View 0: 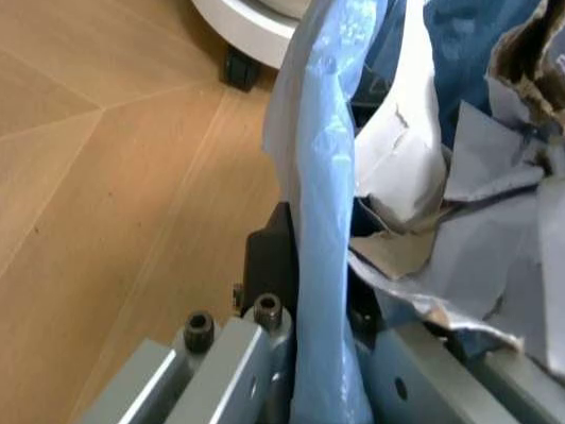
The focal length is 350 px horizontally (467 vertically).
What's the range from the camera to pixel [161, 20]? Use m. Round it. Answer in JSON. {"estimate_m": 0.55}
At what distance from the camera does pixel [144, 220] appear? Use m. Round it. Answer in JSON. {"estimate_m": 0.43}
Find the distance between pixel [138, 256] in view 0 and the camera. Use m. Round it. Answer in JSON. {"estimate_m": 0.42}
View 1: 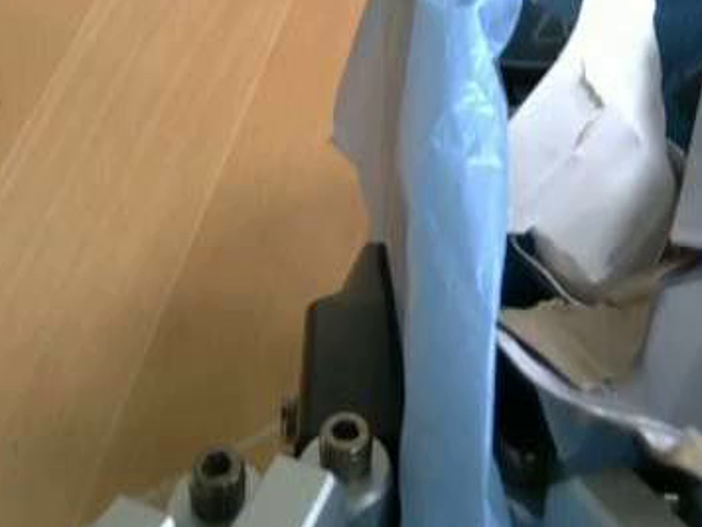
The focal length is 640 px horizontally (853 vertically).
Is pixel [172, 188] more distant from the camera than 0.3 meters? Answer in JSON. {"estimate": true}
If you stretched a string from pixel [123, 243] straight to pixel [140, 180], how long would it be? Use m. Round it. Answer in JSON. {"estimate_m": 0.04}
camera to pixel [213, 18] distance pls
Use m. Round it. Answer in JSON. {"estimate_m": 0.54}
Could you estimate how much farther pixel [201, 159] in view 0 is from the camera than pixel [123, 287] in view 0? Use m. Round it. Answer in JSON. {"estimate_m": 0.08}
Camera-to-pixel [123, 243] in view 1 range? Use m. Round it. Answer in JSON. {"estimate_m": 0.46}
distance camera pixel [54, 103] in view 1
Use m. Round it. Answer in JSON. {"estimate_m": 0.48}
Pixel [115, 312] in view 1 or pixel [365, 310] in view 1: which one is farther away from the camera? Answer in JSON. {"estimate": "pixel [115, 312] in view 1"}
